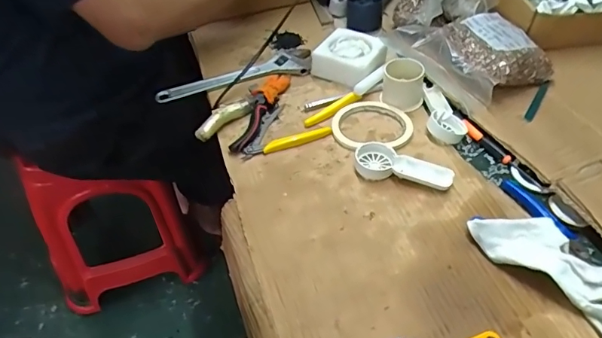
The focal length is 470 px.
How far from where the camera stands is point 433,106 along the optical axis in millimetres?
618

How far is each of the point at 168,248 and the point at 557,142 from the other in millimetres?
874

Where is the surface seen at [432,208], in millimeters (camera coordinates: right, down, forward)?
(145, 43, 515)

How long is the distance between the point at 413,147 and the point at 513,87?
0.178 metres

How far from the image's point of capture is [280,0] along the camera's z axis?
81.7cm

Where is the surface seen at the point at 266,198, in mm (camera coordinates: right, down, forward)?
(-40, 34, 535)

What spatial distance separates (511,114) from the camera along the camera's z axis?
595 millimetres

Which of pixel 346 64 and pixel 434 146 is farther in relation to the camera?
pixel 346 64

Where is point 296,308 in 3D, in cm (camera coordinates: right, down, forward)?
(-0.4, 13.2, 44.2)

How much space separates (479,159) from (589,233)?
13.9cm

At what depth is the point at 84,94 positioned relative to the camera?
76.2 cm

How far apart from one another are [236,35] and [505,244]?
53.7cm

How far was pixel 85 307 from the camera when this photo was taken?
1.144m

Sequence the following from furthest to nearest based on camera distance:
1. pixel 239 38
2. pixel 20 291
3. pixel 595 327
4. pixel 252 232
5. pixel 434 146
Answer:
pixel 20 291
pixel 239 38
pixel 434 146
pixel 252 232
pixel 595 327

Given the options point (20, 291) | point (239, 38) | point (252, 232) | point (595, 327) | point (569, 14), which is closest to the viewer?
point (595, 327)

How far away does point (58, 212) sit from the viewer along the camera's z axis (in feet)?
3.166

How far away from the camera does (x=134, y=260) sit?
110.5 cm

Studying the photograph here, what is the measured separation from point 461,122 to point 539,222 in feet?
0.594

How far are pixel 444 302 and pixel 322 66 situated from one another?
0.373 meters

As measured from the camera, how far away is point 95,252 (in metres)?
1.247

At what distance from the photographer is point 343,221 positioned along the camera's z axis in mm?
511

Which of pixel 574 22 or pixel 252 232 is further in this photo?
pixel 574 22

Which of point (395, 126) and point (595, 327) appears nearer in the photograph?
point (595, 327)
